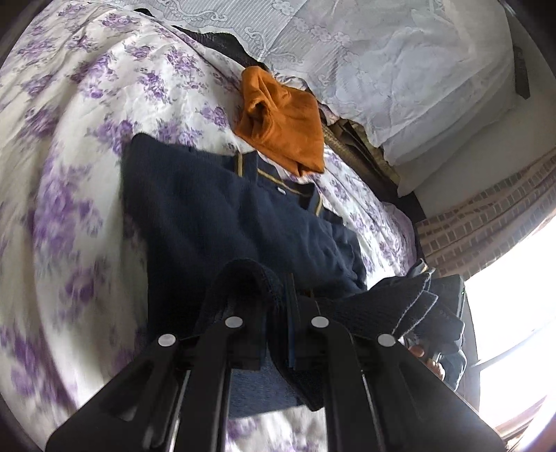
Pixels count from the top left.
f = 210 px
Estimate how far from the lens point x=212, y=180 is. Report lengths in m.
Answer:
It's roughly 0.191 metres from the lens.
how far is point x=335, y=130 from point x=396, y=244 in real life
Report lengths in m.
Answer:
Around 0.427 metres.
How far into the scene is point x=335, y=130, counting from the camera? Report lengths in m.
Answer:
Roughly 0.636 metres.
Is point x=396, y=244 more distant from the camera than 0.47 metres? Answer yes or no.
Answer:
Yes
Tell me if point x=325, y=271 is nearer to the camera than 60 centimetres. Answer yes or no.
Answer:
Yes
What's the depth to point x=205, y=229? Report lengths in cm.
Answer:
About 16.4 centimetres.
